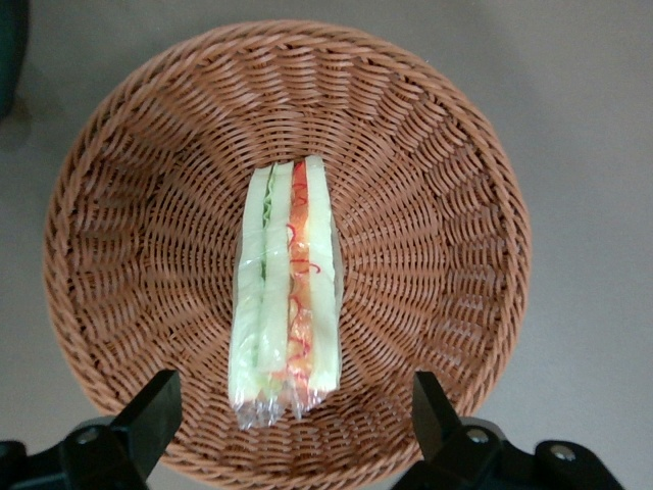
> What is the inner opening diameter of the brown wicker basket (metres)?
0.273
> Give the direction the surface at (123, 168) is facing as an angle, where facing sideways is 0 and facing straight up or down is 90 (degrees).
28
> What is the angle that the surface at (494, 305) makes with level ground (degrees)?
66
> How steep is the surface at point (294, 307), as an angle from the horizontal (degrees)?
44
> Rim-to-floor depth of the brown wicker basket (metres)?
0.045
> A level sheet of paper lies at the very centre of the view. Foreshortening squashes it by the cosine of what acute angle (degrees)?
7
